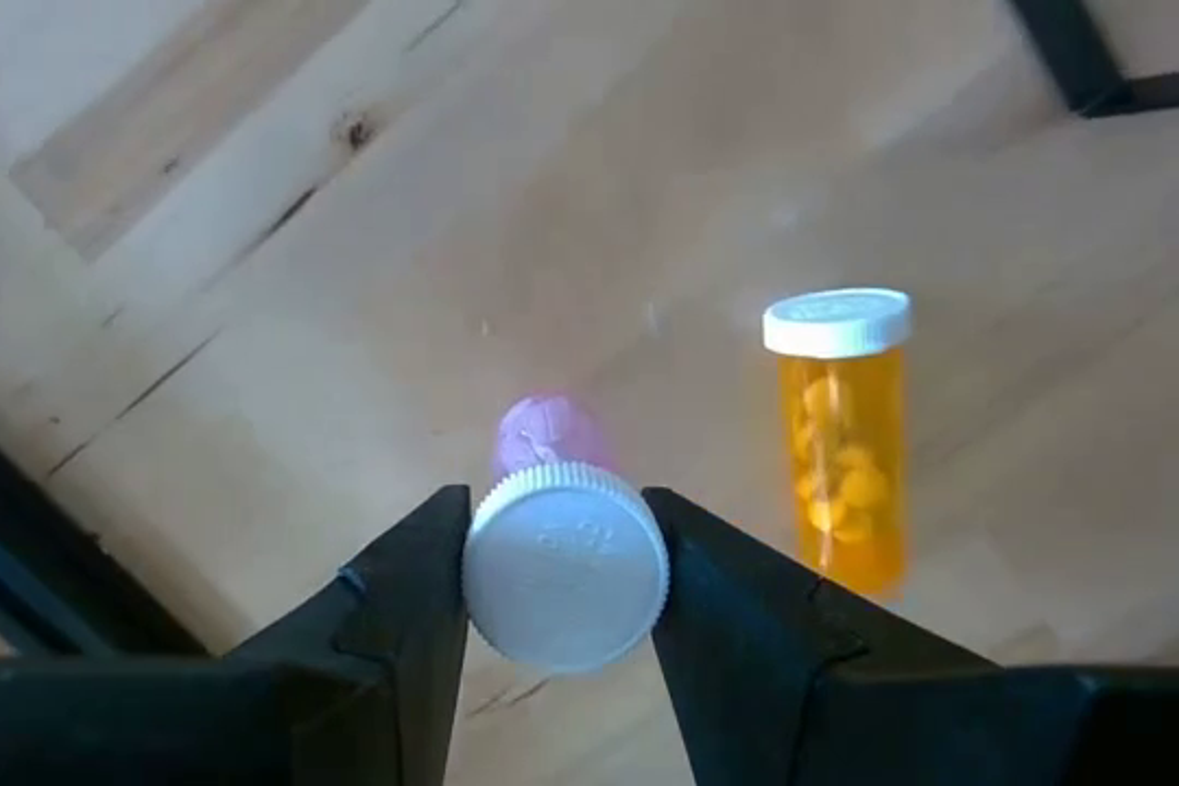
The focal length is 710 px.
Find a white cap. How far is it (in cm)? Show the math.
Pixel: (564, 549)
Edges: (566, 463), (566, 671)
Span in the image = 671 - 463 = 208 px
Physical span ≈ 2.7 cm
Depth = focal length * physical span / span in the image = 710 * 2.7 / 208 = 9.2 cm
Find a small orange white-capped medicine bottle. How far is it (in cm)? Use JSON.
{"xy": [839, 328], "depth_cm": 13.2}
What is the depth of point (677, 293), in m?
0.16
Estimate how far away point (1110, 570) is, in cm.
17.3
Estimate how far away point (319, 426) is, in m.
0.17
